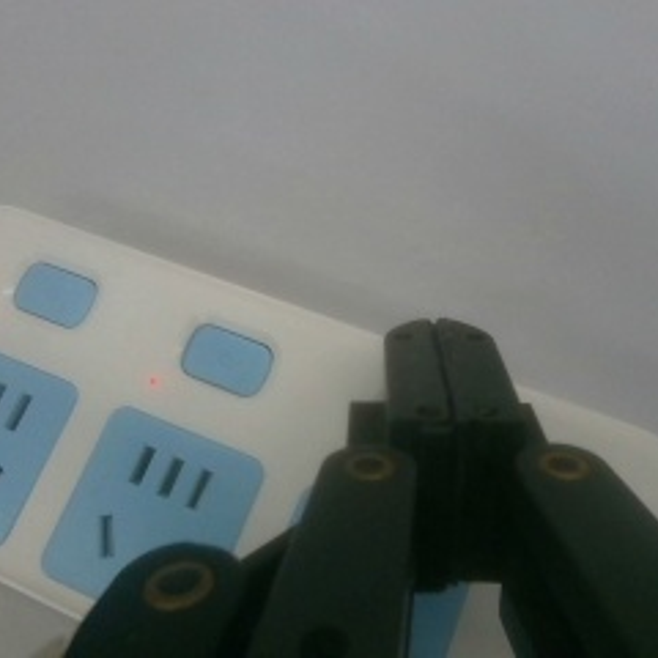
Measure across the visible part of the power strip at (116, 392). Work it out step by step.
Physical span ≈ 6.8 cm
Opposite edges: (21, 588), (177, 267)
Span in pixels = √((177 − 21)² + (588 − 267)²) = 357 px
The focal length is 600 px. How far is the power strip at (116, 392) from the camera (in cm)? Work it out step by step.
Depth = focal length × physical span / span in pixels = 600 × 6.8 / 357 = 11.4 cm
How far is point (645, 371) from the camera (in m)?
0.143
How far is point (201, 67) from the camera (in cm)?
17.5
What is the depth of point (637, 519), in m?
0.061
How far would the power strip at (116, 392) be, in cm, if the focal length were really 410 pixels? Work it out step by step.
Depth = focal length × physical span / span in pixels = 410 × 6.8 / 357 = 7.8 cm
